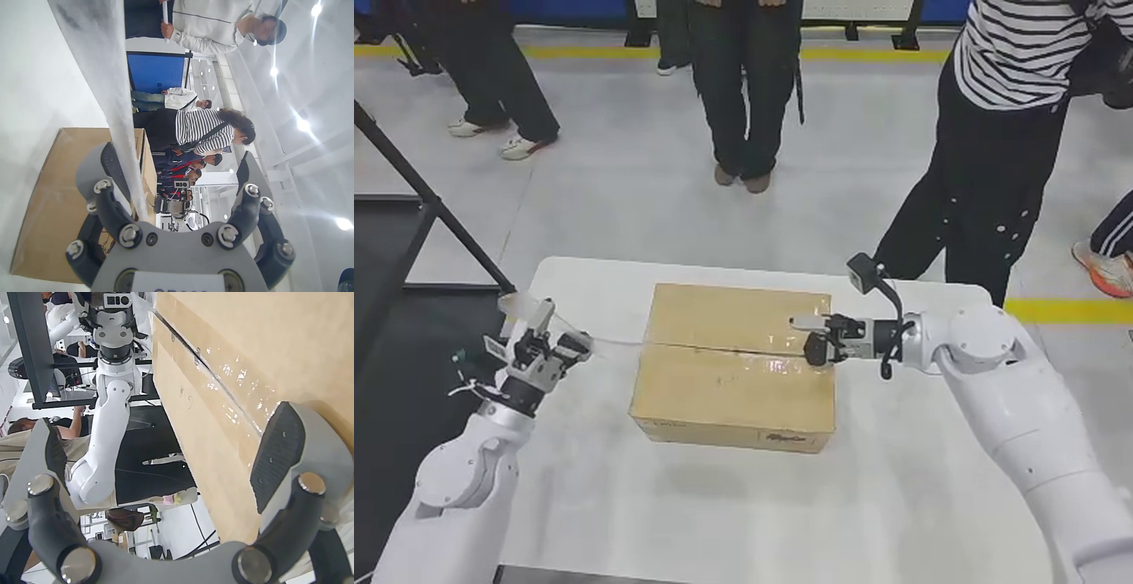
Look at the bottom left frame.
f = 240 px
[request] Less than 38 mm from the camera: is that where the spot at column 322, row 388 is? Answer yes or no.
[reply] no
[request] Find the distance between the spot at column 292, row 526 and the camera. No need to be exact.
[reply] 70 mm
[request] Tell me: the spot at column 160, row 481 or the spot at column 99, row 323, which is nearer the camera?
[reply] the spot at column 99, row 323
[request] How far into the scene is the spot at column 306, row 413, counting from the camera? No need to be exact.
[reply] 91 mm
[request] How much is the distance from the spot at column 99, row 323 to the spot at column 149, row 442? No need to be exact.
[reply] 625 mm
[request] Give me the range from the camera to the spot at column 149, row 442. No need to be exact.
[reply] 989 mm
